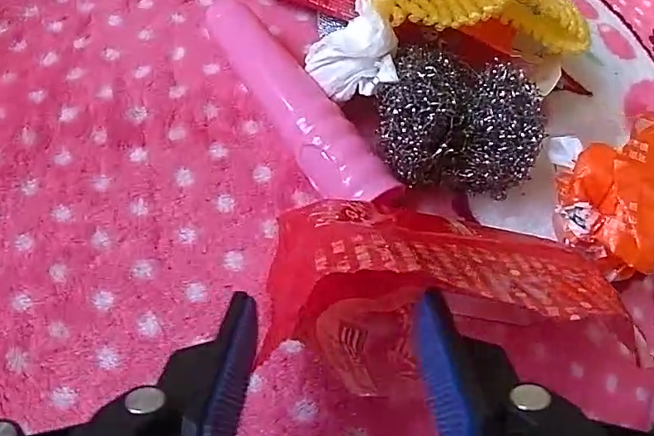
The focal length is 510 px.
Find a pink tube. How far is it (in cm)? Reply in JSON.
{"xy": [294, 112], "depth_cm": 17.1}
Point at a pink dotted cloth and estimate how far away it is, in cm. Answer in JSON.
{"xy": [38, 195], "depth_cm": 15.1}
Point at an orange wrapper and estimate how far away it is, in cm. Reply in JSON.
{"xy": [624, 195], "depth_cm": 14.6}
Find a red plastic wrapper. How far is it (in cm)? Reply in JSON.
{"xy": [426, 269], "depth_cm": 10.9}
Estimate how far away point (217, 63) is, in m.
0.202
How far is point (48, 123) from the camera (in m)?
0.167
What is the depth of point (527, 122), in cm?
17.4
